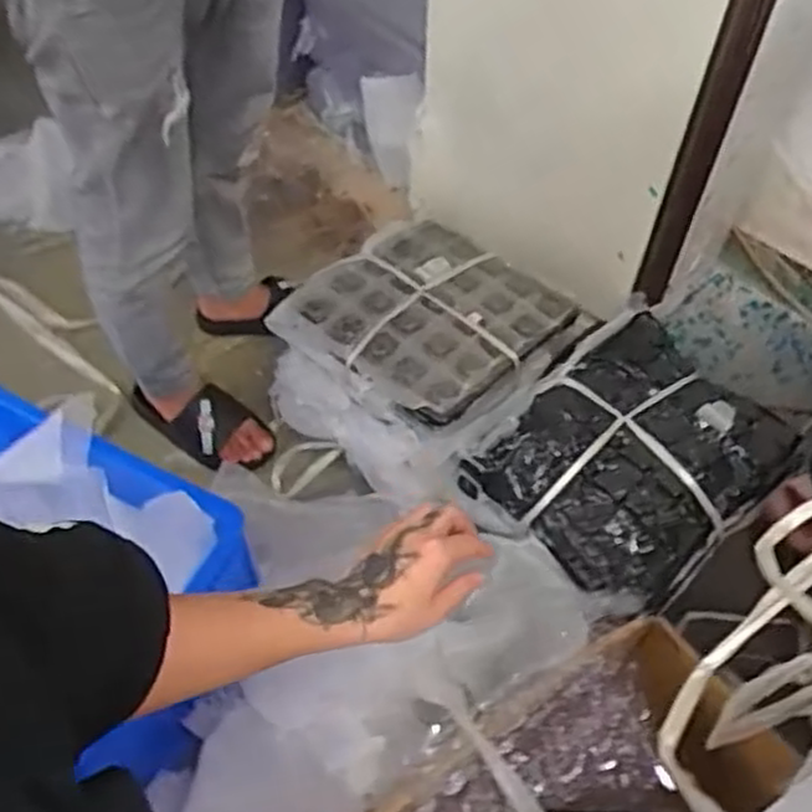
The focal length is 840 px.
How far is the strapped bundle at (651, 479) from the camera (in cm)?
112.8
